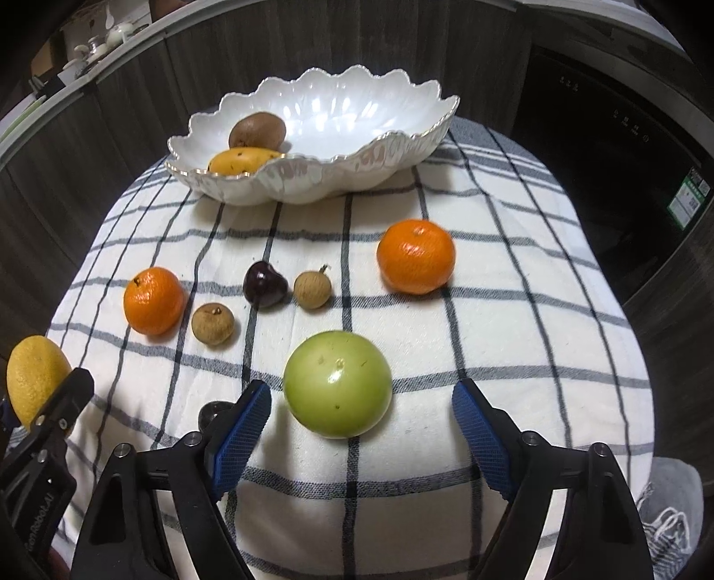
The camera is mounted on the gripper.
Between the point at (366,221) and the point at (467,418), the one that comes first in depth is the point at (467,418).
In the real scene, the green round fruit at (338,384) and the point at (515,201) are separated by 233 mm, point to point.
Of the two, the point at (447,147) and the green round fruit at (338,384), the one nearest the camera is the green round fruit at (338,384).
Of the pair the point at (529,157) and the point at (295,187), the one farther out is the point at (529,157).
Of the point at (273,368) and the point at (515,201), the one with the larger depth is the point at (515,201).
